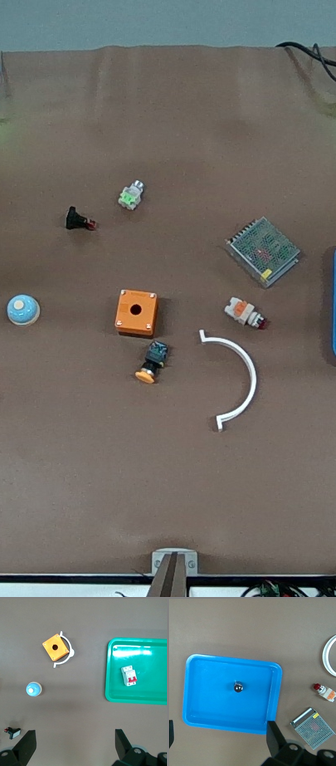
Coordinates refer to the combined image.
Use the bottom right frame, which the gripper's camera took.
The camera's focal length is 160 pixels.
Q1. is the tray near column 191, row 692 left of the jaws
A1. yes

